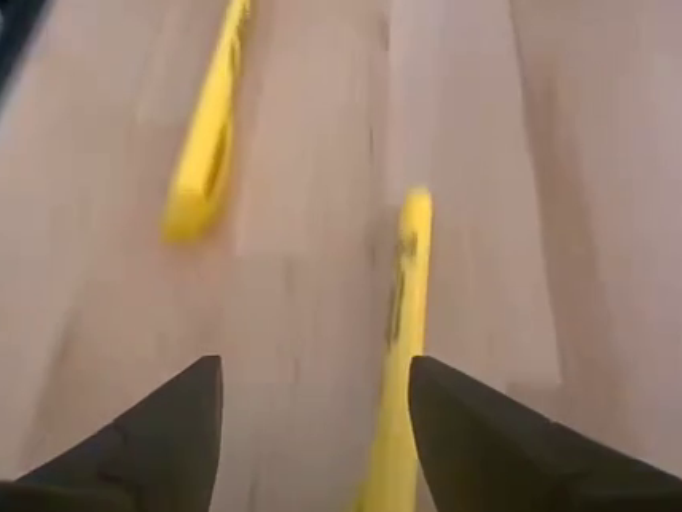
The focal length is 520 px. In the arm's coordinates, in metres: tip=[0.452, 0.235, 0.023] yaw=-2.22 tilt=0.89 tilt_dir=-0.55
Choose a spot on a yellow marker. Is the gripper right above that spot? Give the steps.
Yellow marker: pixel (196, 189)
Spot straight below the gripper: (325, 415)
Gap right in the picture: about -0.036 m
Gap up in the picture: about 0.069 m
Picture right, in the arm's axes = (cos(yaw), sin(yaw)) = (cos(-2.22), sin(-2.22)) = (-0.605, -0.797)
Picture up, in the arm's axes = (-sin(yaw), cos(yaw)) = (0.797, -0.605)
Move = gap right * picture right + gap up * picture up = -0.036 * (-0.605, -0.797) + 0.069 * (0.797, -0.605) = (0.077, -0.013) m
Target = tip + move = (0.452, 0.235) + (0.077, -0.013) = (0.529, 0.222) m
Distance to move = sqrt(0.077^2 + (-0.013)^2) = 0.078 m
Lined up (within 0.02 m)? 0.078 >= 0.02, so no
